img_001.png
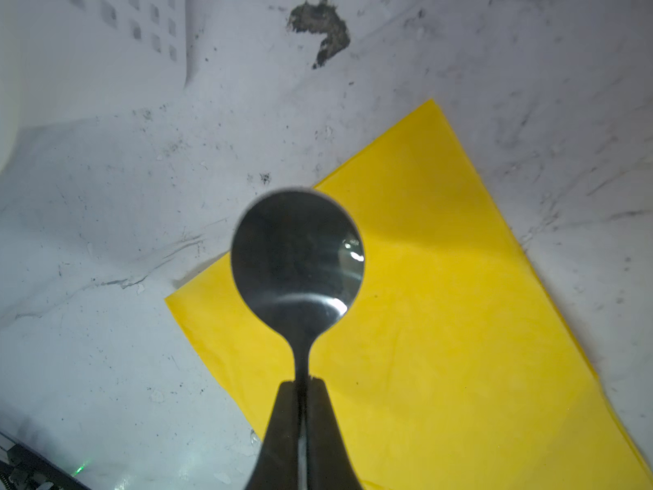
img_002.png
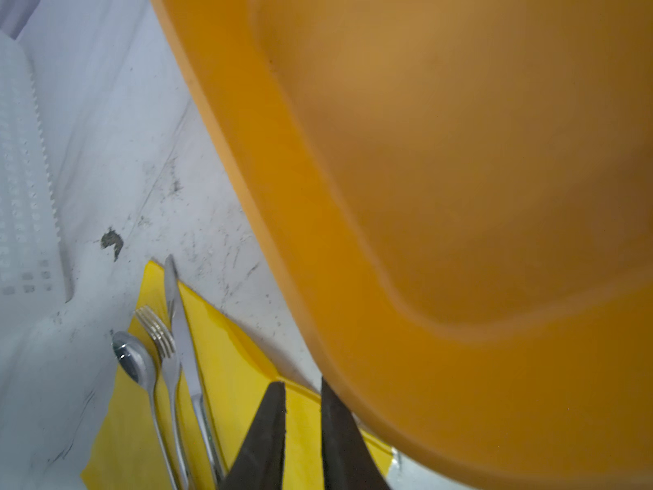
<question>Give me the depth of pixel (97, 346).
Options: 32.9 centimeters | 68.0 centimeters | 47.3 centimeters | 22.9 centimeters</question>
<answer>22.9 centimeters</answer>
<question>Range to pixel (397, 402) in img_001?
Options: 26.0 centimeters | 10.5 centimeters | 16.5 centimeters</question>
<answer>16.5 centimeters</answer>
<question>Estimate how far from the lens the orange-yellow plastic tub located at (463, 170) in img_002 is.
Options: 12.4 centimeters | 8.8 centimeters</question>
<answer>12.4 centimeters</answer>
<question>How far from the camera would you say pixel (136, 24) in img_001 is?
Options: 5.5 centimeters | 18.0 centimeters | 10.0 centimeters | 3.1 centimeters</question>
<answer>10.0 centimeters</answer>
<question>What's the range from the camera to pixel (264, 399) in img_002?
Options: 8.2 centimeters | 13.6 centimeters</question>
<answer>8.2 centimeters</answer>
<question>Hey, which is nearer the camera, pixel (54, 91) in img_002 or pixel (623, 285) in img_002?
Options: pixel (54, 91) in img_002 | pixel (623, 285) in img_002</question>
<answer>pixel (623, 285) in img_002</answer>
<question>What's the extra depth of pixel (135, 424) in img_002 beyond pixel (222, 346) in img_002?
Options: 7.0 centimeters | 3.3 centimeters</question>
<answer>3.3 centimeters</answer>
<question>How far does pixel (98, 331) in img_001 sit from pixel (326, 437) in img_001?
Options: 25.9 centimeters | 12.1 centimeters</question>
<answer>25.9 centimeters</answer>
